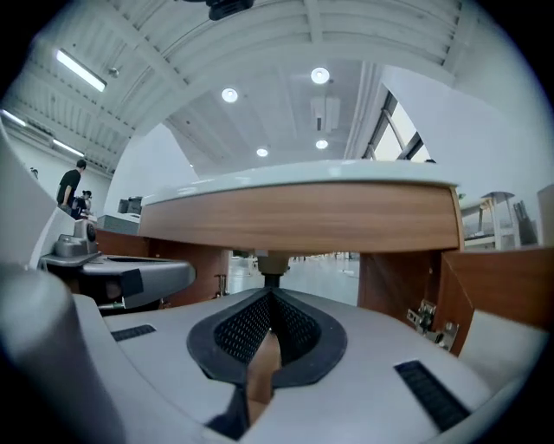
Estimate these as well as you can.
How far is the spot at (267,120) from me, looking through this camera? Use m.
4.57 metres.

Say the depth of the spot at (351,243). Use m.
0.11 metres.

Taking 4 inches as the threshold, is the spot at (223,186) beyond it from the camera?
Yes.

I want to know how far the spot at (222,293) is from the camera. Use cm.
24 centimetres.

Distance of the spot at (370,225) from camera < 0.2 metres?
Yes.

